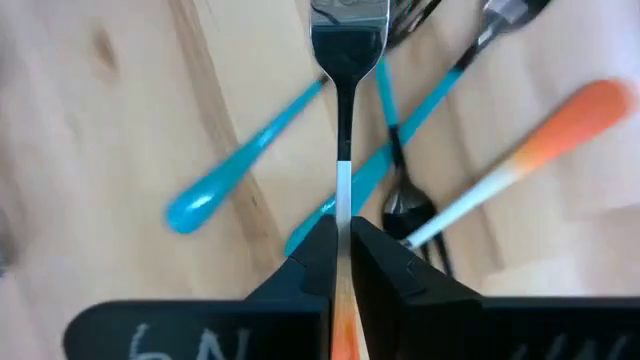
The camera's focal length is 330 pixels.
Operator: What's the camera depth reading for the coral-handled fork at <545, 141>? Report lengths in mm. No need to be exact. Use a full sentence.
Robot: The depth of the coral-handled fork at <545, 141> is 143 millimeters.
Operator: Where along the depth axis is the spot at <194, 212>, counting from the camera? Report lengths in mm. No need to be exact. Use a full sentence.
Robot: Judging by eye, the spot at <194, 212> is 155 millimeters from the camera.
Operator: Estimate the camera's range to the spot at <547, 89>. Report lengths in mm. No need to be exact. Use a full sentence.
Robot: The spot at <547, 89> sits 142 millimeters from the camera.
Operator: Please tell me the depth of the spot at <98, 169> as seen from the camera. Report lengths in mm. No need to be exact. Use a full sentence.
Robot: In this image, the depth of the spot at <98, 169> is roughly 158 millimeters.
